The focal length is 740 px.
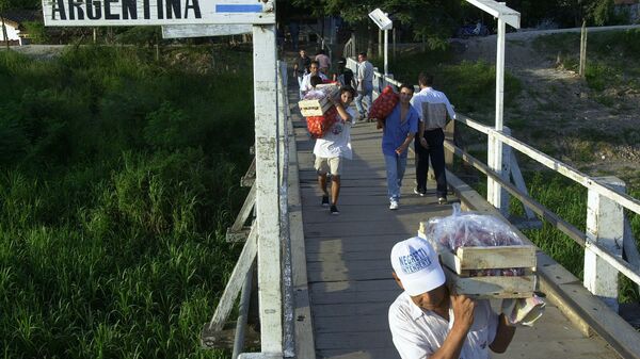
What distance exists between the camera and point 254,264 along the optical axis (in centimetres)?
805

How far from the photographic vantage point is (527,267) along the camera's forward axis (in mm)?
3346

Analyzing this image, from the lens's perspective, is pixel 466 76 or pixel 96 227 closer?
pixel 96 227

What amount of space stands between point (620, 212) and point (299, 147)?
26.8 feet

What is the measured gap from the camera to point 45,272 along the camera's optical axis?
10.6m

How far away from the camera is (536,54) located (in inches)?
1373

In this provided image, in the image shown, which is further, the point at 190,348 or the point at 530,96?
the point at 530,96

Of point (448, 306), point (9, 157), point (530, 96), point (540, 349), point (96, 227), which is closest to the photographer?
point (448, 306)

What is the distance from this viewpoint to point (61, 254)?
430 inches

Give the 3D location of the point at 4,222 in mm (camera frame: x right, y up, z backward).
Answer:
(-5462, -739, -12820)

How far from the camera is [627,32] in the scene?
35.3m

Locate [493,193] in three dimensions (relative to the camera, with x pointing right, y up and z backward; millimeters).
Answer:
(1995, -160, -8516)

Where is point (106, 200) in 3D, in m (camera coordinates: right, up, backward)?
(-3.88, -0.39, -13.44)

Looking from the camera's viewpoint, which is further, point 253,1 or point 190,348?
point 190,348

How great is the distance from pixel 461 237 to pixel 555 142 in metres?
24.4

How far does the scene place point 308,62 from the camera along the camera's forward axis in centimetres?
1819

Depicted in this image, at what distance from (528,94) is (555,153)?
186 inches

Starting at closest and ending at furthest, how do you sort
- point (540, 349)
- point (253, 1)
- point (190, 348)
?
point (253, 1) < point (540, 349) < point (190, 348)

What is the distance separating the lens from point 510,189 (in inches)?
299

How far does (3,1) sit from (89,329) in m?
27.4

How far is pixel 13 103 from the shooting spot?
711 inches

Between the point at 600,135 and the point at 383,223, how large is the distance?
821 inches

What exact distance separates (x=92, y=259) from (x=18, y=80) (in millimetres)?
13442
